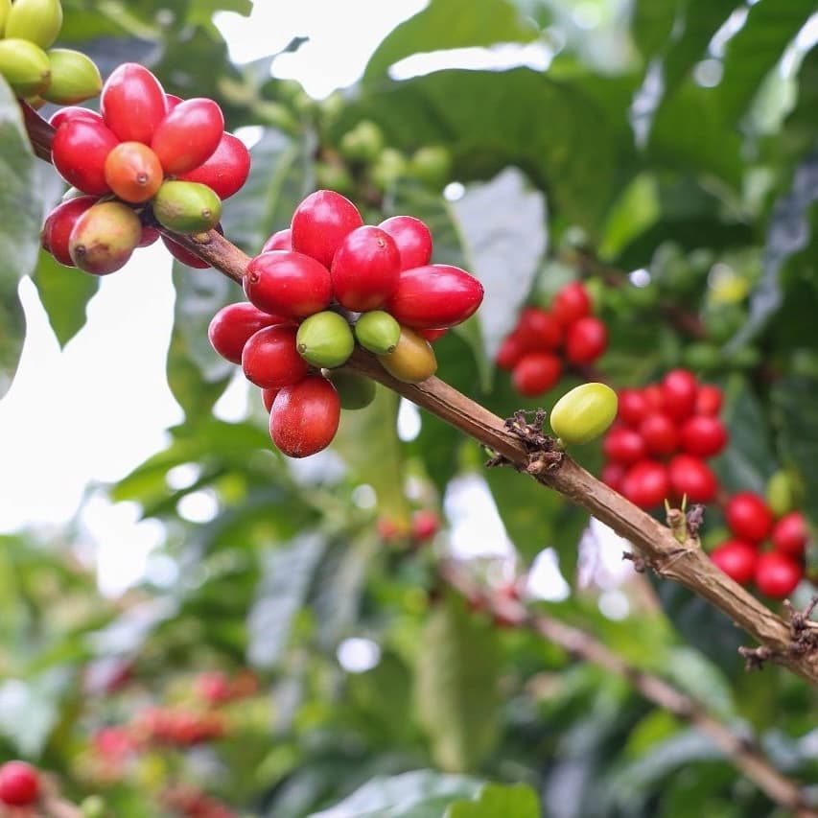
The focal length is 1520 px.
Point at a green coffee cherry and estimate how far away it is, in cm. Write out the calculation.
Location: (187, 207)
Edge pixels: (151, 200), (221, 213)
Size in pixels = √((221 − 151)² + (213 − 200)²) = 71 px
Real size ≈ 1.2 cm
Depth = focal length × real size / size in pixels = 1520 × 1.2 / 71 = 25.7 cm
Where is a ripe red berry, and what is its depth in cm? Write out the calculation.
Location: (288, 284)
Edge pixels: (245, 275), (331, 292)
Size in pixels = √((331 − 245)² + (292 − 275)²) = 88 px
Real size ≈ 1.5 cm
Depth = focal length × real size / size in pixels = 1520 × 1.5 / 88 = 25.9 cm
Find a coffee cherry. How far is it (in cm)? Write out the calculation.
Location: (434, 296)
Edge pixels: (386, 303), (482, 290)
Size in pixels = √((482 − 386)² + (303 − 290)²) = 97 px
Real size ≈ 1.7 cm
Depth = focal length × real size / size in pixels = 1520 × 1.7 / 97 = 26.6 cm
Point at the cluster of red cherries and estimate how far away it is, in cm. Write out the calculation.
Location: (337, 315)
Edge pixels: (258, 385), (429, 232)
Size in pixels = √((429 − 258)² + (385 − 232)²) = 229 px
Real size ≈ 4.1 cm
Depth = focal length × real size / size in pixels = 1520 × 4.1 / 229 = 27.2 cm
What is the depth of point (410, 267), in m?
0.285
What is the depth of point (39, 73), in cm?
26.9
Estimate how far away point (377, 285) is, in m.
0.268
